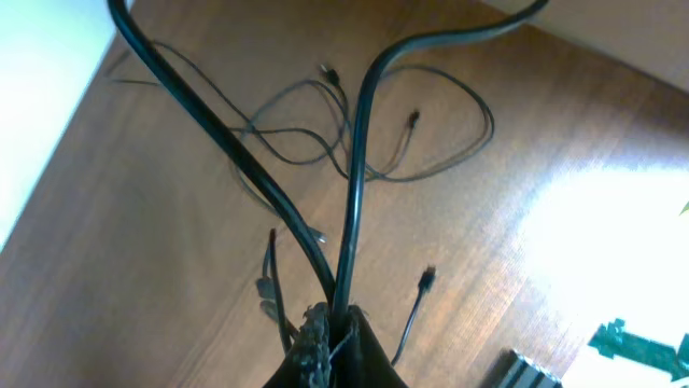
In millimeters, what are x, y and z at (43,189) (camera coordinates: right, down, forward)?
(-506, -6, 588)

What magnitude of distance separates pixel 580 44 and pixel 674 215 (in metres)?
0.223

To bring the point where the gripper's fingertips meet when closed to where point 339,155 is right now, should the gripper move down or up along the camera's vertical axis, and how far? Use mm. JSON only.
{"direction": "up", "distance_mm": 85}

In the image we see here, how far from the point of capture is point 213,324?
50.5cm

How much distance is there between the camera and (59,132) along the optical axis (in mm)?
576

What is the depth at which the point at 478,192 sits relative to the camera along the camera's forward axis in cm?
43.7

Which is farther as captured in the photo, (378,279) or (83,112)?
(83,112)

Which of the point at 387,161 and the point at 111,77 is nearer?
the point at 387,161

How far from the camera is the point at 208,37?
0.535 metres

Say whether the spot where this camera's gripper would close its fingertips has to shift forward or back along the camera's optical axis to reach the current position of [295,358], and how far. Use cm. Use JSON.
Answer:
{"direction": "back", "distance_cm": 3.1}

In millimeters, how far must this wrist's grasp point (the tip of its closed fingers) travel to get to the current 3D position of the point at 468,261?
379

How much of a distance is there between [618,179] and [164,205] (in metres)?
0.612

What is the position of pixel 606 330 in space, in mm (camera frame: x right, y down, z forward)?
(316, 164, 411)

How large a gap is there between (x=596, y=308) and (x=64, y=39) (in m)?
0.798

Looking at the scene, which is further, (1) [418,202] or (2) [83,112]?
(2) [83,112]

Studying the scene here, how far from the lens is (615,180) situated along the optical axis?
1.329 ft

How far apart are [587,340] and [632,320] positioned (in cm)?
5.7

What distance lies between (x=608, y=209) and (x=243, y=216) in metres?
0.465

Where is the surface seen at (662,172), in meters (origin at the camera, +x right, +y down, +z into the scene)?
(0.367, -0.023, 0.395)

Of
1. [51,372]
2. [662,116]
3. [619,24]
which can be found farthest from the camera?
[51,372]

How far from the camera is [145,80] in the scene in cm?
55.6

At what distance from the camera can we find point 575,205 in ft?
1.354

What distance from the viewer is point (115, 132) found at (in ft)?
1.846

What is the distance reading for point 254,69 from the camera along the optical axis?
1.687 feet

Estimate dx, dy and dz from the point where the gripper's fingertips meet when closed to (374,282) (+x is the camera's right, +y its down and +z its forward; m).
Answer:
(0.043, 0.083, 0.364)

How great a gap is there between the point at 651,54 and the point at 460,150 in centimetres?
22.0

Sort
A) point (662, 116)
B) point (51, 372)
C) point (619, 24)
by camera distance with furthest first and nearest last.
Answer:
point (51, 372)
point (662, 116)
point (619, 24)
